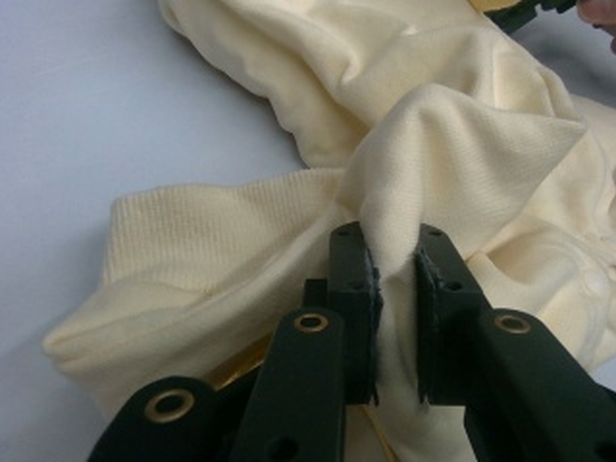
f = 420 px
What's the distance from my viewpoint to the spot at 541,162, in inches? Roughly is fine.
Around 4 in.
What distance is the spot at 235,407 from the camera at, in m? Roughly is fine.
Around 0.06 m.
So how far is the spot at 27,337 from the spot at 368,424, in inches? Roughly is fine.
Around 4 in.
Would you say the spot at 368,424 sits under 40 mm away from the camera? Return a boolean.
False
